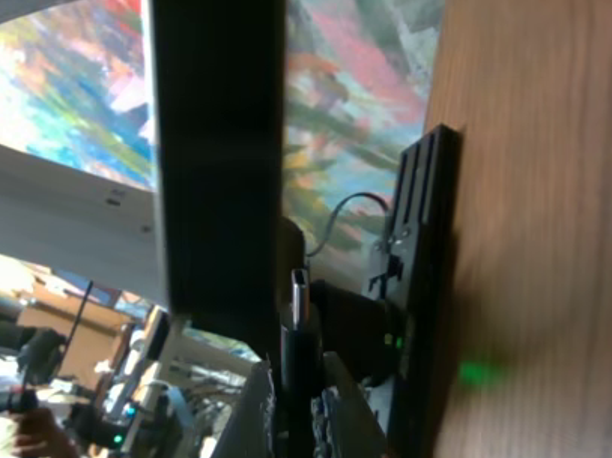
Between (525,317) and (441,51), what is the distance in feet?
1.147

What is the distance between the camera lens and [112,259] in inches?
10.56

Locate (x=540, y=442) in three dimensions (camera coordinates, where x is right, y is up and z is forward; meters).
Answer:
(0.113, -0.103, 0.241)

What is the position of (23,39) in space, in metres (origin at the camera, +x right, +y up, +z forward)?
(-0.642, 0.430, 1.064)

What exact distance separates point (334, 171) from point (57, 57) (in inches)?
27.22

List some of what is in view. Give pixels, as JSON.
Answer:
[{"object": "connector", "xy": [296, 305]}]

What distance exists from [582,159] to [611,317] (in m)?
0.100

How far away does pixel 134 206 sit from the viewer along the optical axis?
0.917 feet

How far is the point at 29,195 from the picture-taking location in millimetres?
257

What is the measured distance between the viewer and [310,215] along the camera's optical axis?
1345 mm

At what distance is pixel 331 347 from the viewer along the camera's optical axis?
1.084 feet

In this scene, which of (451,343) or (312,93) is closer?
(451,343)

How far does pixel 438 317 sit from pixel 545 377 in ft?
0.341

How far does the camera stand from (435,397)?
0.323 meters

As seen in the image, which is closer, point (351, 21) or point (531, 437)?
point (531, 437)

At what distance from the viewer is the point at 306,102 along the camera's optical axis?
3.233 ft

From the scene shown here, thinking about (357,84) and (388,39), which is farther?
(357,84)

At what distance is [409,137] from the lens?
0.983 m
